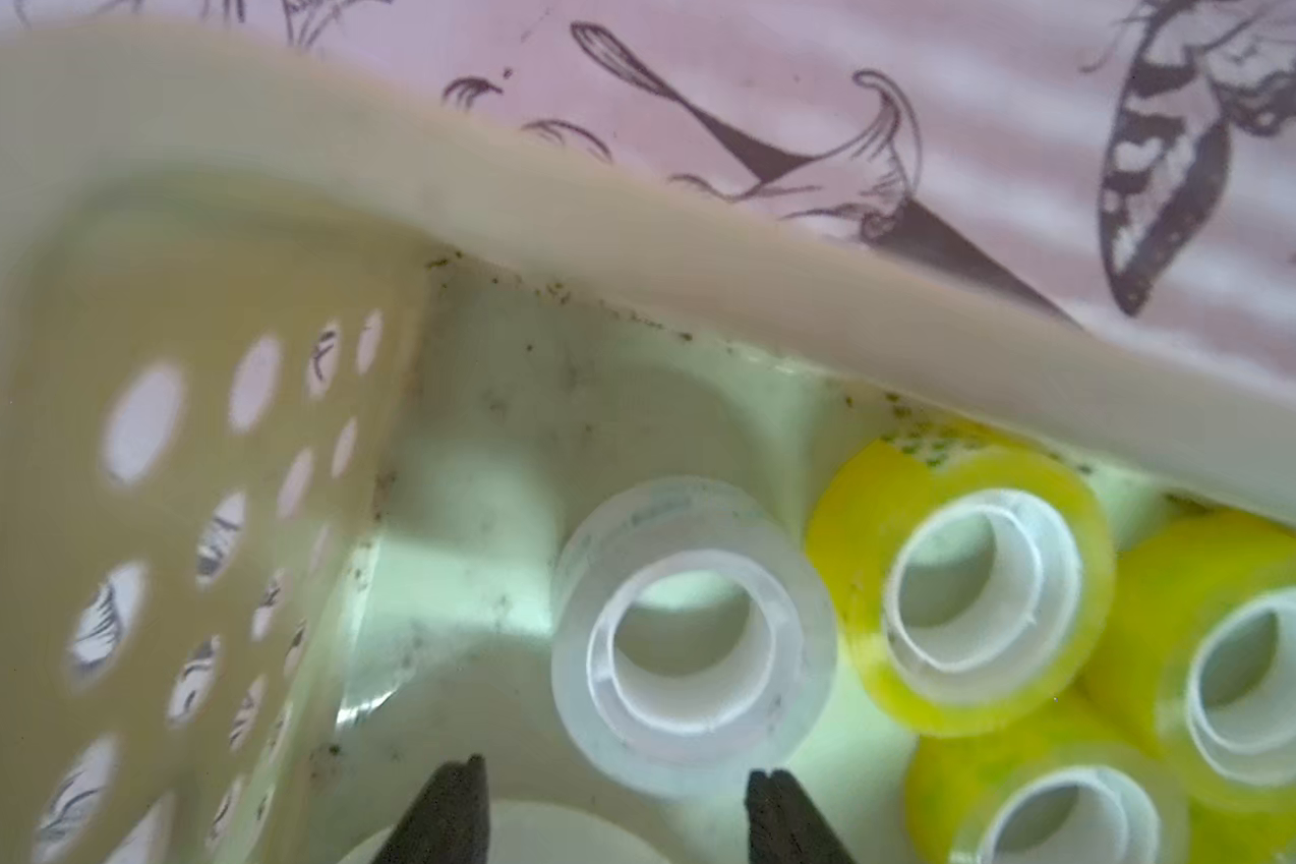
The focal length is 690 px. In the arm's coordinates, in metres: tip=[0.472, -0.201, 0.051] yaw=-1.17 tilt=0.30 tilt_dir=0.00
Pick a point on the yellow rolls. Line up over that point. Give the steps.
Yellow rolls: at (846, 549)
Going straight down, the gripper lands at: (603, 689)
Error right in the image ~ 0.042 m
Error up in the image ~ 0.025 m
Image right, in the arm's axes = (cos(yaw), sin(yaw)) = (cos(-1.17), sin(-1.17)) = (0.390, -0.921)
Image up, in the arm's axes = (-sin(yaw), cos(yaw)) = (0.921, 0.390)
Move = error right * image right + error up * image up = 0.042 * (0.390, -0.921) + 0.025 * (0.921, 0.390) = (0.039, -0.029) m
New position = tip + move = (0.472, -0.201) + (0.039, -0.029) = (0.511, -0.230) m
Length of the move = sqrt(0.039**2 + (-0.029)**2) = 0.049 m
Lined up before moving (within 0.02 m)? 0.049 >= 0.02, so no
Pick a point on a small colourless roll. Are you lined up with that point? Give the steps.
Small colourless roll: at (689, 757)
Going straight down, the gripper lands at: (603, 689)
Error right in the image ~ 0.016 m
Error up in the image ~ -0.016 m
Image right, in the arm's axes = (cos(yaw), sin(yaw)) = (cos(-1.17), sin(-1.17)) = (0.390, -0.921)
Image up, in the arm's axes = (-sin(yaw), cos(yaw)) = (0.921, 0.390)
Move = error right * image right + error up * image up = 0.016 * (0.390, -0.921) + (-0.016) * (0.921, 0.390) = (-0.008, -0.021) m
New position = tip + move = (0.472, -0.201) + (-0.008, -0.021) = (0.464, -0.222) m
Length of the move = sqrt((-0.008)**2 + (-0.021)**2) = 0.022 m
Lined up (within 0.02 m)? 0.022 >= 0.02, so no
